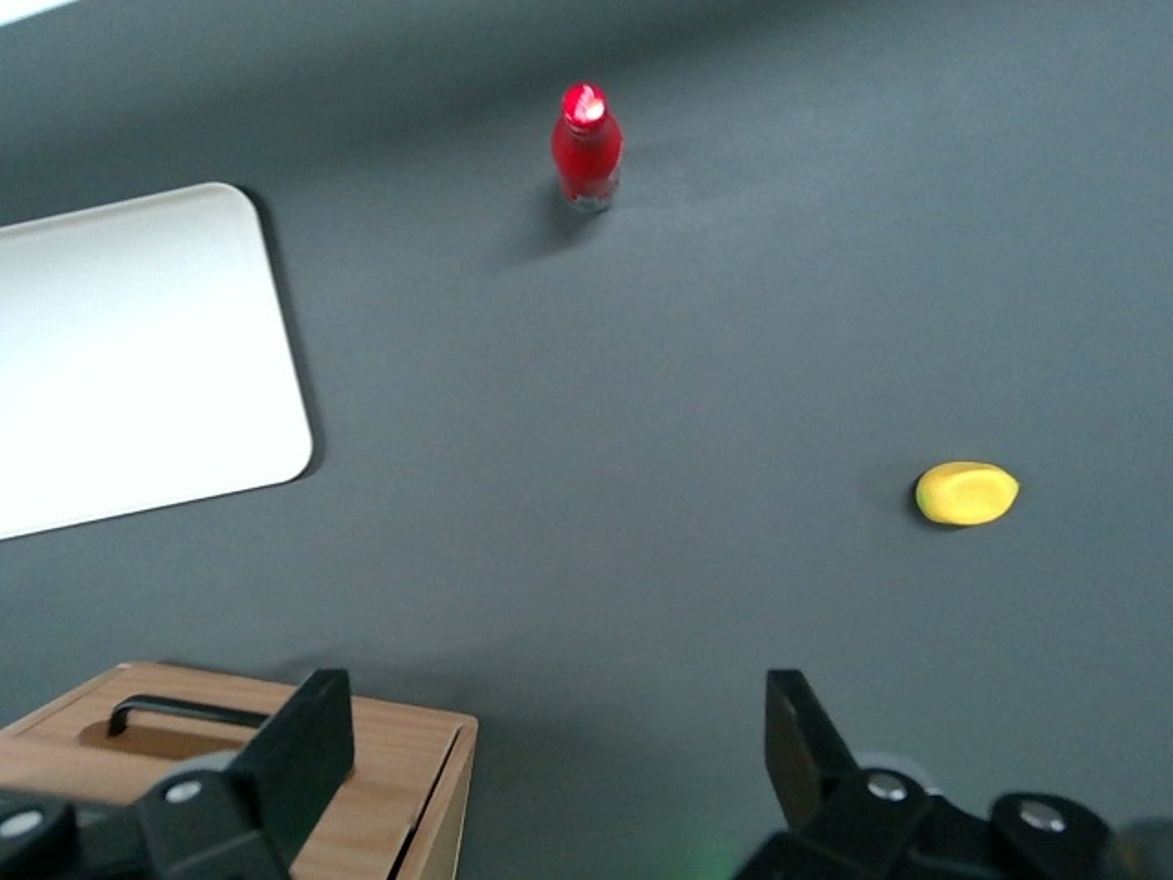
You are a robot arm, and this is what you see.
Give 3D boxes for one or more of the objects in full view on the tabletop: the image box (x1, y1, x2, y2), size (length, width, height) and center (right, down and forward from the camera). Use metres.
- red bottle: [552, 82, 623, 211]; [0.048, 0.042, 0.188]; [0.001, -0.209, 0.533] m
- yellow lemon: [916, 462, 1019, 526]; [0.072, 0.051, 0.064]; [0.323, 0.045, 0.613] m

